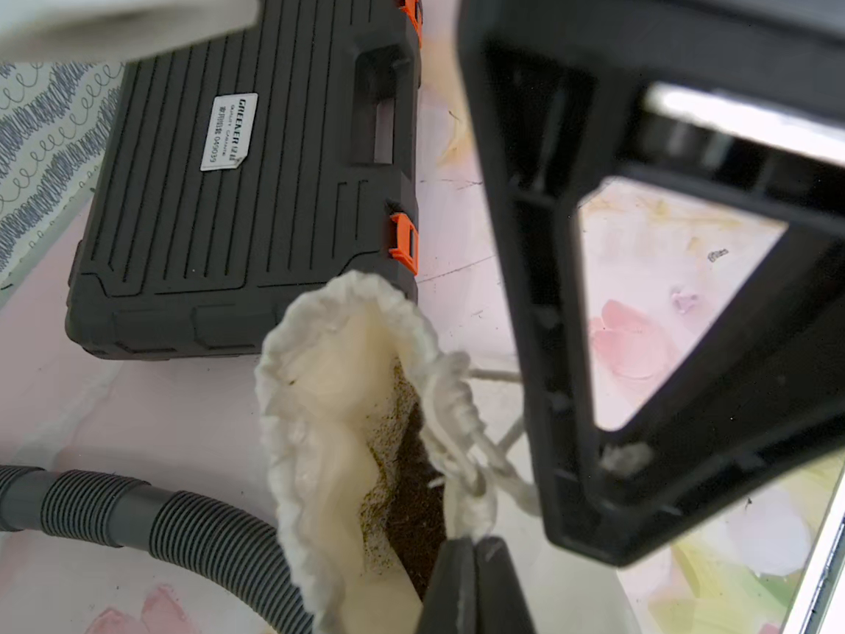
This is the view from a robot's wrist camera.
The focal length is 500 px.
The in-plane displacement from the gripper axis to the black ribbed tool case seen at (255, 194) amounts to 17.5cm left and 3.0cm down.
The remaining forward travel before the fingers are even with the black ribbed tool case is 32.4cm.
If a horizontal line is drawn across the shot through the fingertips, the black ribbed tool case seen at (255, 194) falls above it.
